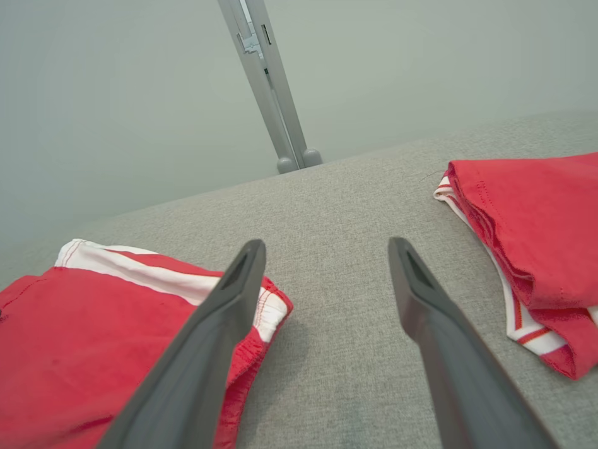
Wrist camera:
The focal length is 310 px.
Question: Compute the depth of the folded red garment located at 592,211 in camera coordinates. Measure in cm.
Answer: ~17.8 centimeters.

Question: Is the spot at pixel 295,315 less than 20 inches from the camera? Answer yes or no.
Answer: Yes.

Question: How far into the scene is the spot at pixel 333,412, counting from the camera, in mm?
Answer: ~159 millimeters.

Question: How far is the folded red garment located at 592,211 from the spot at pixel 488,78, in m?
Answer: ~0.520 meters.

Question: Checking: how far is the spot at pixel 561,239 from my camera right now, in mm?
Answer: ~169 millimeters.

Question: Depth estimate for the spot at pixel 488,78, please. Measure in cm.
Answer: ~57.7 centimeters.

